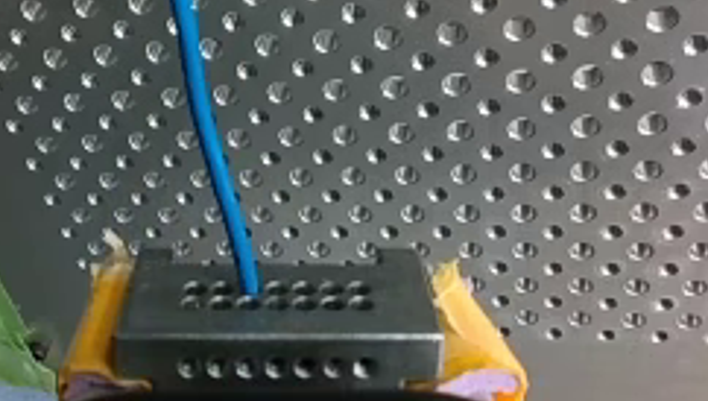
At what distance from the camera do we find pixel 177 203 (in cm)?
35.3

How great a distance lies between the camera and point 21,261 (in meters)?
0.395

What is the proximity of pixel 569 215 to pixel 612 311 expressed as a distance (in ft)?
0.187

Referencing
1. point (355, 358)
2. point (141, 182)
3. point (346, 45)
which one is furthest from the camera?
point (141, 182)

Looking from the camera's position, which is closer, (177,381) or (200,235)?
(177,381)

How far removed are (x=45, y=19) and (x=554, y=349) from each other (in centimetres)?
24.7

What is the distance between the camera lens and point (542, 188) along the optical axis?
1.063 feet

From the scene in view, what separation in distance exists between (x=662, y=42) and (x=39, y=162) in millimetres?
236

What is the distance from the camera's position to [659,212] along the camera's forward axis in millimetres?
325

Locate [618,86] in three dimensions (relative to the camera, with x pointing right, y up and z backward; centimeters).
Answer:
(8.3, 3.6, -28.9)

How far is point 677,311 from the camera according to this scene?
1.183 feet

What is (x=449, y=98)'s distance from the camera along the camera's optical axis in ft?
0.984

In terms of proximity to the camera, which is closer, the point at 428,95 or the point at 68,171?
the point at 428,95

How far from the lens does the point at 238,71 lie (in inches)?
11.93

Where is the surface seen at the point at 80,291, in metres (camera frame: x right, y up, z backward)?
(-0.128, -0.043, -0.405)

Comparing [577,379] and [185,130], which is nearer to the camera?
[185,130]

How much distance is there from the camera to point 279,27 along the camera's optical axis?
28.7 centimetres

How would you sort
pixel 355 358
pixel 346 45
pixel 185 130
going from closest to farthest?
pixel 355 358 < pixel 346 45 < pixel 185 130

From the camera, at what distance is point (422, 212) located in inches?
13.38

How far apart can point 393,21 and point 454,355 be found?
18.3 centimetres

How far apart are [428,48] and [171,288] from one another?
18.7 cm

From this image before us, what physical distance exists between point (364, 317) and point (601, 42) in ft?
0.638

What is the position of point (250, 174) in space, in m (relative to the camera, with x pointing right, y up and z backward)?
(-0.040, 0.010, -0.340)
